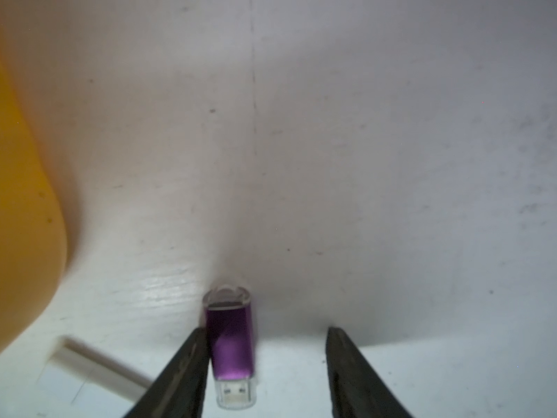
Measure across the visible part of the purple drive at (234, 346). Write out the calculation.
Real size ≈ 1.6 cm
Endpoints: (210, 348), (253, 345)
Apparent size = √((253 - 210)² + (348 - 345)²) = 43 px
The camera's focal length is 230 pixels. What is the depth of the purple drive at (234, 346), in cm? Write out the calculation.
Depth = focal length · real size / apparent size = 230 · 1.6 / 43 = 8.6 cm
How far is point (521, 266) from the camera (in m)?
0.086
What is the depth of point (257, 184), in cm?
7.8
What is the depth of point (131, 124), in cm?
7.1
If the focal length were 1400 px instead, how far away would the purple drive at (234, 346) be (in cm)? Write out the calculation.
Depth = focal length · real size / apparent size = 1400 · 1.6 / 43 = 52.1 cm
